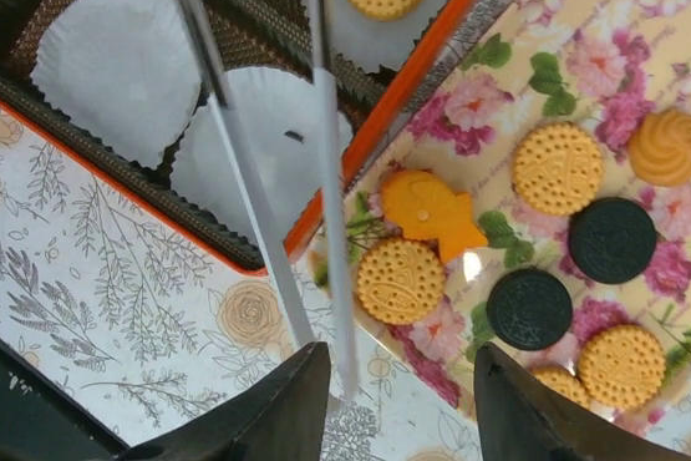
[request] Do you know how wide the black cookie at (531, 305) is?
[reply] I'd put it at 4.6 centimeters.
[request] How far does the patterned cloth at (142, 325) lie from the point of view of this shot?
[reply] 31.6 centimeters or so.
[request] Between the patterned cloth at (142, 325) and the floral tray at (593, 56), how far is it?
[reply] Approximately 29.7 centimeters.
